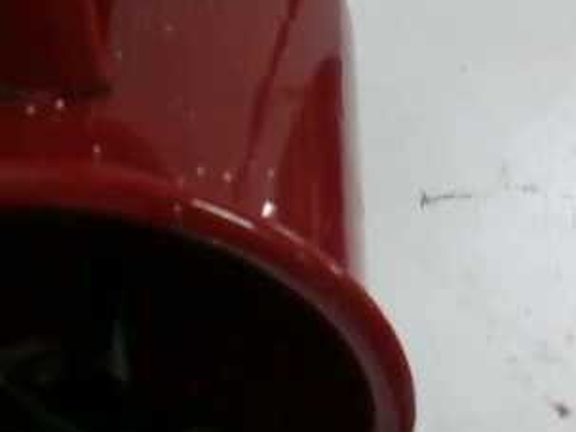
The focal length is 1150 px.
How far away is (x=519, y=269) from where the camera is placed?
0.365m

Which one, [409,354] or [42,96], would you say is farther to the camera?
[409,354]

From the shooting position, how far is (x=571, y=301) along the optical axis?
0.369 m

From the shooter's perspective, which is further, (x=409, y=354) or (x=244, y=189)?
(x=409, y=354)

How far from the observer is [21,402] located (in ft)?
0.430

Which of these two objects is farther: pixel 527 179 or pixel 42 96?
pixel 527 179

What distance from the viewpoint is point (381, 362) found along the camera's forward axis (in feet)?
0.514

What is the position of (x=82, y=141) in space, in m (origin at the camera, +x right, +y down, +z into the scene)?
(-0.025, -0.009, 0.140)

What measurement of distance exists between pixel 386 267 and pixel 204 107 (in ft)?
0.635

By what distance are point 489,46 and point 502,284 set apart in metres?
0.104

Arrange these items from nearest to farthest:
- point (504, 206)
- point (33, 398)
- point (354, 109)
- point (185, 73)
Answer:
point (33, 398), point (185, 73), point (354, 109), point (504, 206)

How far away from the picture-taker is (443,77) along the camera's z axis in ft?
1.313

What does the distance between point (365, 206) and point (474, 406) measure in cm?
6.5

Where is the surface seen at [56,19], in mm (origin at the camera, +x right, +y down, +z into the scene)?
(-29, -25, 142)

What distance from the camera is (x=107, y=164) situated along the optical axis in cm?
13.7

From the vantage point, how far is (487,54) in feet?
1.373

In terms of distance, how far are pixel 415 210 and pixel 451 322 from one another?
0.124ft

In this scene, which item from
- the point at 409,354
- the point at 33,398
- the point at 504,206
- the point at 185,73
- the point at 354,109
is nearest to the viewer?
the point at 33,398

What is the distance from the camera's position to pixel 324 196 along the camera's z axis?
158 millimetres

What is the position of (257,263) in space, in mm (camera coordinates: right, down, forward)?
(-4, 6, 143)

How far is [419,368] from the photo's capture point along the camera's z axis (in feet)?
1.067

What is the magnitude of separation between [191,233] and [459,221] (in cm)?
23.3

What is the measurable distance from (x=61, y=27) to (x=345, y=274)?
1.89 inches
